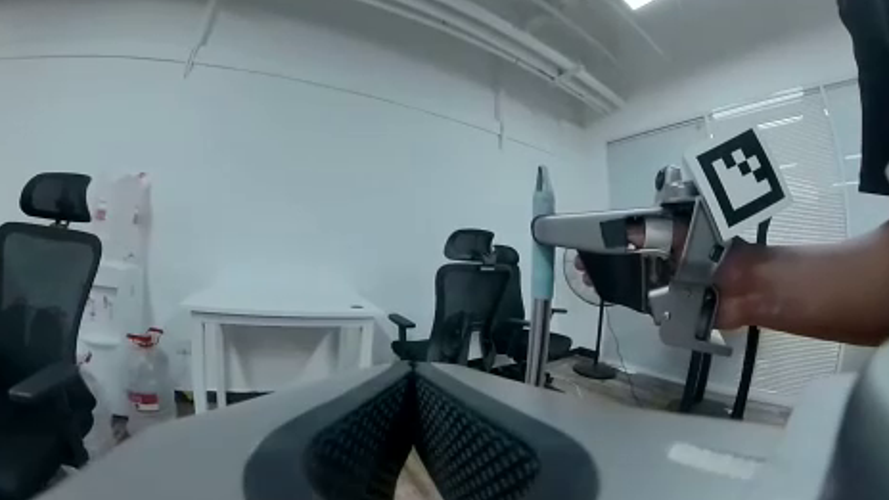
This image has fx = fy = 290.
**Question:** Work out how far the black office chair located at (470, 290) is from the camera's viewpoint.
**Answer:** 1461 mm

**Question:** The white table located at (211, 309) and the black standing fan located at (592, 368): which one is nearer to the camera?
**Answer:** The white table

